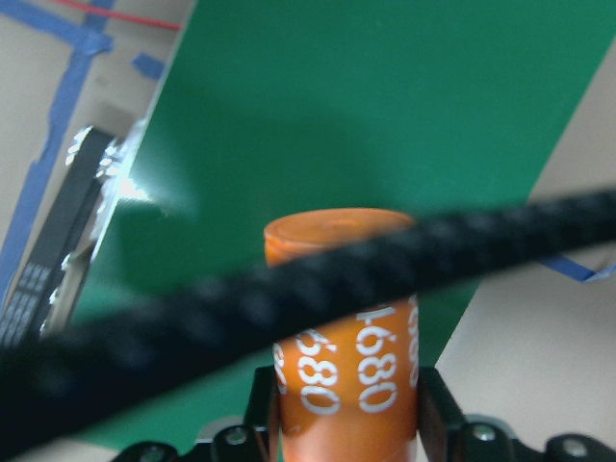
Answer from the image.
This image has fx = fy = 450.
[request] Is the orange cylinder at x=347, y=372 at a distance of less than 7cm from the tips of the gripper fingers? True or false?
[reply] true
